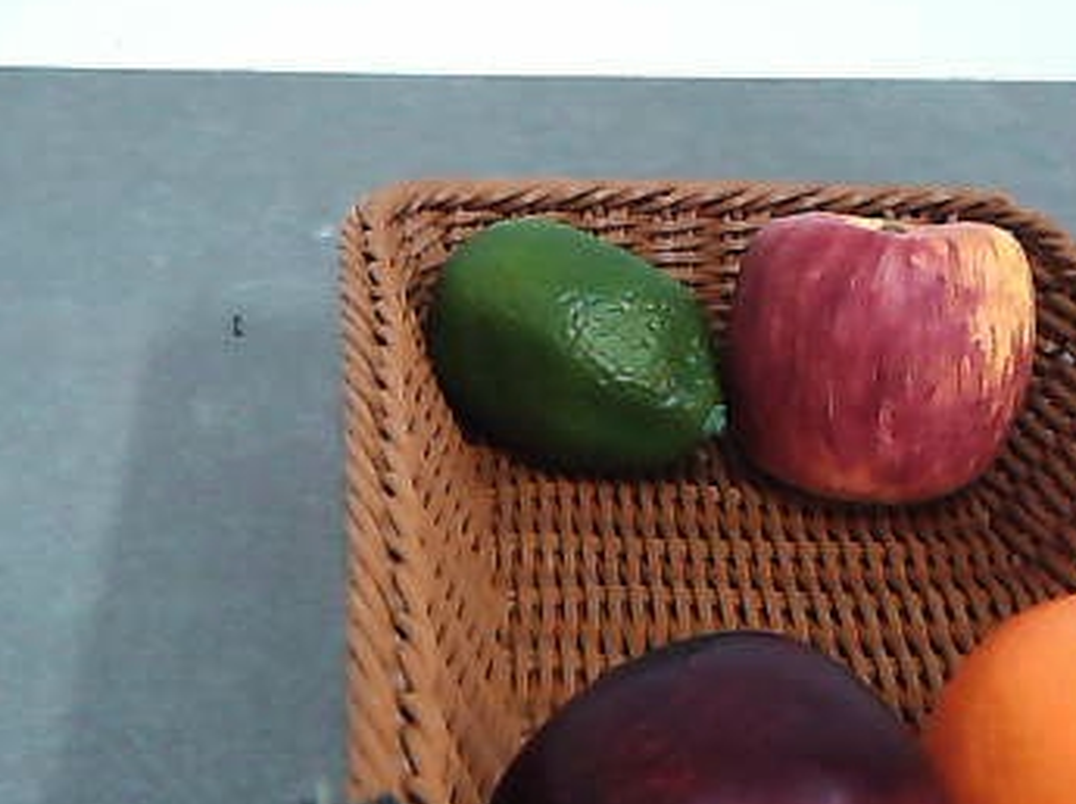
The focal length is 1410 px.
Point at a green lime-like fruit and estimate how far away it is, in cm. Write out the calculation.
Pixel: (575, 356)
Edges: (436, 285), (721, 427)
Size in pixels = √((721 − 436)² + (427 − 285)²) = 318 px
True size ≈ 8.1 cm
Distance from the camera = focal length × true size / size in pixels = 1410 × 8.1 / 318 = 35.9 cm
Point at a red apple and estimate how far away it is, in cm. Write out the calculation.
Pixel: (877, 347)
Edges: (869, 499), (888, 222)
Size in pixels = √((888 − 869)² + (499 − 222)²) = 278 px
True size ≈ 6.5 cm
Distance from the camera = focal length × true size / size in pixels = 1410 × 6.5 / 278 = 33.0 cm
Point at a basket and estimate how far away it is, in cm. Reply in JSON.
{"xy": [503, 581], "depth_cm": 33.2}
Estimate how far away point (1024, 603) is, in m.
0.332
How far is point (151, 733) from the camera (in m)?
0.304
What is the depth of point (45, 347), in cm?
45.3
